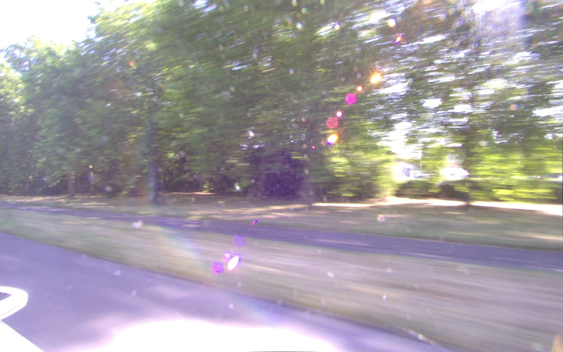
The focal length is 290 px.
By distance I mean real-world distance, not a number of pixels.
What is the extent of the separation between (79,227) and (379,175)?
22.3m

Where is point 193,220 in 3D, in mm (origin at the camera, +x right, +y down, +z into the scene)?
(-3919, 1641, 12713)

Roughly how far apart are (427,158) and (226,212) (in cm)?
1603

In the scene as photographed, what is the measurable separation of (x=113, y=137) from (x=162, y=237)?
42.3ft

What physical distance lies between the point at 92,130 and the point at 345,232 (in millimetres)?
17930

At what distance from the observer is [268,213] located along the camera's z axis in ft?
46.9

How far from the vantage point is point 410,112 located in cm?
1106

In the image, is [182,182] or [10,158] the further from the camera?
[182,182]

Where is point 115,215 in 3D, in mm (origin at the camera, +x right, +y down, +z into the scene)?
(-8521, 1682, 14744)

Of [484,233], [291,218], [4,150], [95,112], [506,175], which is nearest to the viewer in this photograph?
[484,233]

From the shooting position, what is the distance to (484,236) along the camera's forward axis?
8091 mm

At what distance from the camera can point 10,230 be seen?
30.4 feet

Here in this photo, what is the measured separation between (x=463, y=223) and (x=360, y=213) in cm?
460

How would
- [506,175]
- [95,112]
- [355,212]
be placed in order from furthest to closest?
[95,112], [506,175], [355,212]

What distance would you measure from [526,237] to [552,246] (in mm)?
1289

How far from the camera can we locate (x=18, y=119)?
88.2 feet

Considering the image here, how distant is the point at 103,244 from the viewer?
22.7ft

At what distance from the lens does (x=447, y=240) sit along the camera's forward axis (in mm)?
7772

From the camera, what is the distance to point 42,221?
11454 millimetres

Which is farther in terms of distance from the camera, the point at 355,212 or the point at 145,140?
the point at 145,140

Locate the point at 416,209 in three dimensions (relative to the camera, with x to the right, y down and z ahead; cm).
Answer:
(785, 155, 1675)

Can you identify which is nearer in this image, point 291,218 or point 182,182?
point 291,218

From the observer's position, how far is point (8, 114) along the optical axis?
2538cm
